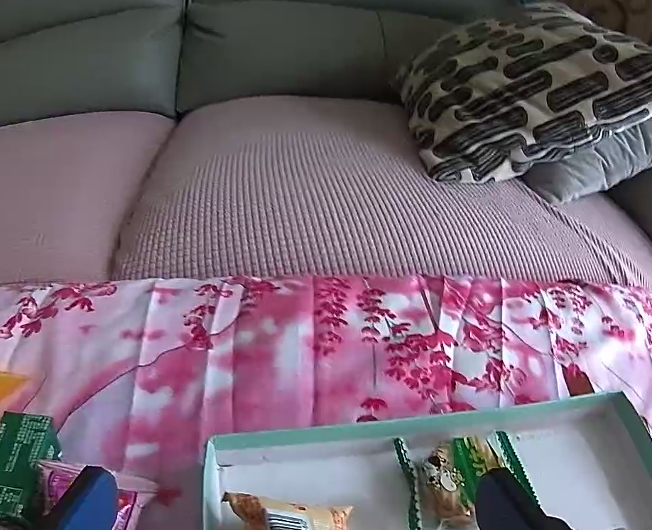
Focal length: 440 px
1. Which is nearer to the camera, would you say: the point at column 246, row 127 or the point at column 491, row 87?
The point at column 491, row 87
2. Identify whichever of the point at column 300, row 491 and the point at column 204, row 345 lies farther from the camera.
The point at column 204, row 345
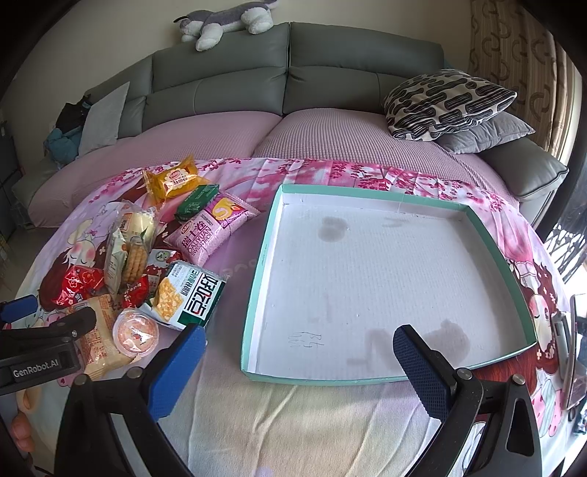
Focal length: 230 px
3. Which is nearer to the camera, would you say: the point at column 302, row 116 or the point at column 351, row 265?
The point at column 351, row 265
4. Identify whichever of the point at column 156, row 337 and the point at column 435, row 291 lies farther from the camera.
The point at column 435, row 291
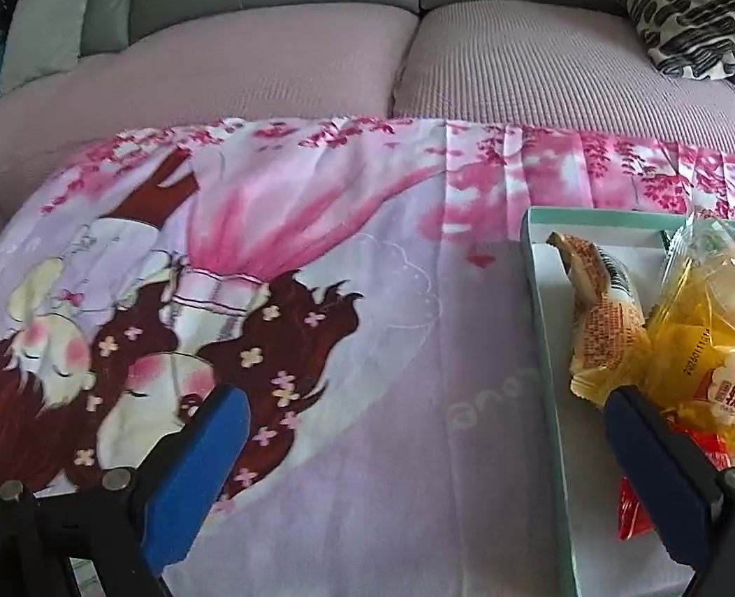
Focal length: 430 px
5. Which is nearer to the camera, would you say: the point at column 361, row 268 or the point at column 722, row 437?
The point at column 722, row 437
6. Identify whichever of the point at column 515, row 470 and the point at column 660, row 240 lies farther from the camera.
The point at column 660, row 240
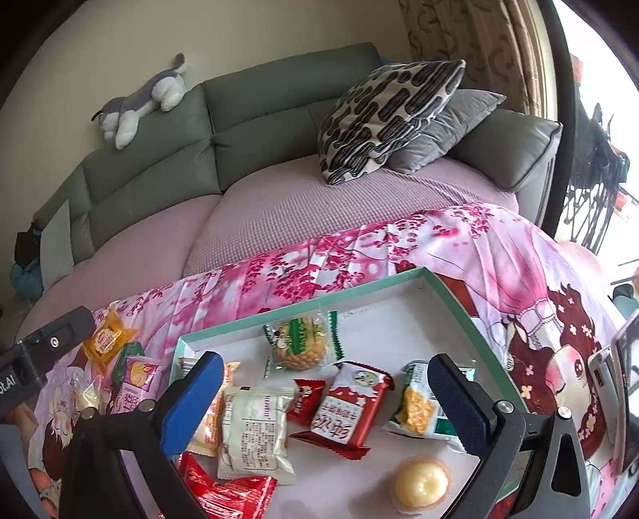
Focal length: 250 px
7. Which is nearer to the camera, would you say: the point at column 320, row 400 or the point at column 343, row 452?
The point at column 343, row 452
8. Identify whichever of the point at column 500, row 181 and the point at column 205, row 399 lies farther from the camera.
The point at column 500, row 181
